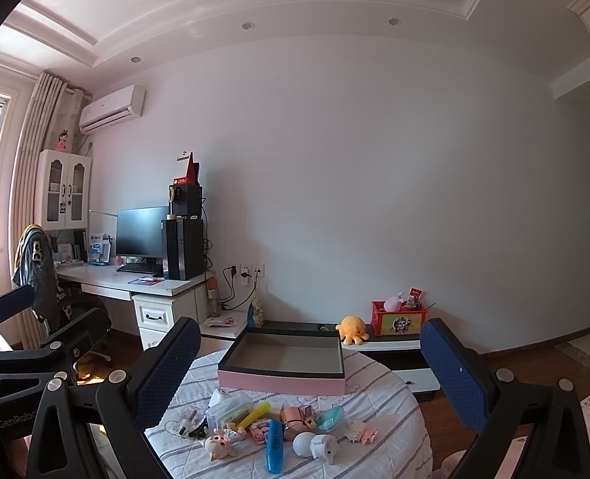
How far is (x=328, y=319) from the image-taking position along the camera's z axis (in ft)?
5.57

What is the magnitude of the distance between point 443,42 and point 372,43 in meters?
0.62

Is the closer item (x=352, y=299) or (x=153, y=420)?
(x=153, y=420)

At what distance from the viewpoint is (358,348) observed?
1.32m

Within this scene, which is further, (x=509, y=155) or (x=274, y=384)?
(x=509, y=155)

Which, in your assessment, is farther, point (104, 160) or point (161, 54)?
point (104, 160)

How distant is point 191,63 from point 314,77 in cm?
109.6

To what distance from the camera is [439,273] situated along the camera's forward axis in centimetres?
159.4

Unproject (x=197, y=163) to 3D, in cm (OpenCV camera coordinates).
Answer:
(-64.9, -50.7, 162.3)

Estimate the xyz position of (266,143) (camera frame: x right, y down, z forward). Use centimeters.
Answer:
(-20.2, -65.9, 171.9)

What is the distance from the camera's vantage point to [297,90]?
1.68 metres

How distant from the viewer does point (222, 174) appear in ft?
5.78

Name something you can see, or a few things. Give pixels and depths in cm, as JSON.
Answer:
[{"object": "white ball", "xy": [304, 442], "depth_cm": 31.4}, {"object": "orange plush", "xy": [352, 329], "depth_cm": 138.9}, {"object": "yellow tube", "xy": [254, 415], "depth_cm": 38.6}, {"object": "teal case", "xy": [331, 417], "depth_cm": 37.3}, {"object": "blue tube", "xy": [274, 447], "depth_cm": 31.1}, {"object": "red toy box", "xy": [397, 323], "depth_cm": 143.5}]

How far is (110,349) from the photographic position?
67.86 inches

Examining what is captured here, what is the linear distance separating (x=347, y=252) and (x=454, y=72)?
5.635ft

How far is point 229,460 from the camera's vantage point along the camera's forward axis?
0.29m

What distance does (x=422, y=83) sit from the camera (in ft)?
5.10

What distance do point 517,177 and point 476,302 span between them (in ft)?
3.46
